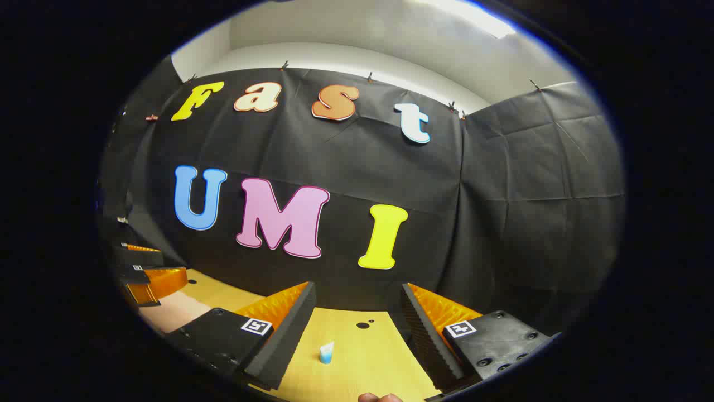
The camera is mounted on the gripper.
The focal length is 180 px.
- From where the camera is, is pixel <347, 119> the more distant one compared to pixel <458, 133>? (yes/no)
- No.
